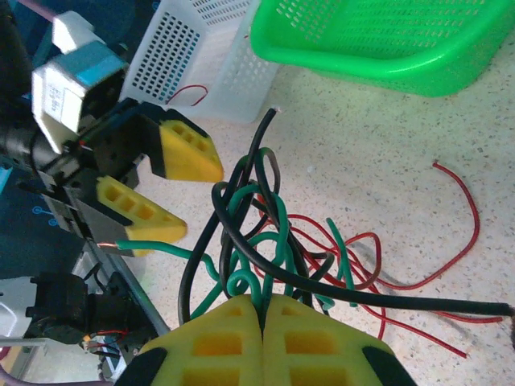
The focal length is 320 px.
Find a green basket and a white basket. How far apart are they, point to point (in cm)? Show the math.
Green basket: at (444, 60), depth ~ 20.3 cm
White basket: at (195, 43), depth ~ 66.5 cm
Gap across the image ~ 34.7 cm
Depth gap = 66.5 - 20.3 = 46.2 cm
Straight-line distance = sqrt(gap across the image**2 + depth gap**2) = sqrt(34.7**2 + 46.2**2) = 57.8 cm
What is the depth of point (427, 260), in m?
0.26
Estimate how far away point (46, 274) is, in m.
0.45
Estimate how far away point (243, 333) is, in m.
0.07
